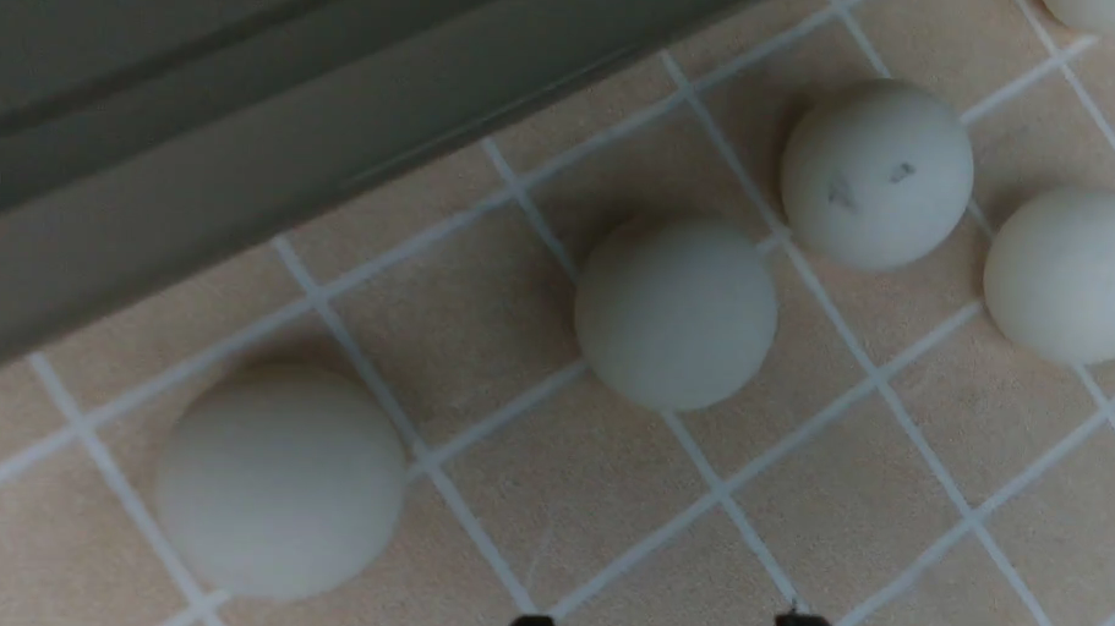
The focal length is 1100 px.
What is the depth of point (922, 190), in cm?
22.5
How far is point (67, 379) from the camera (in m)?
0.205
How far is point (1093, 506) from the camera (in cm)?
26.8
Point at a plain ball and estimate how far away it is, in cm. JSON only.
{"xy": [283, 455], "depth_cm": 18.3}
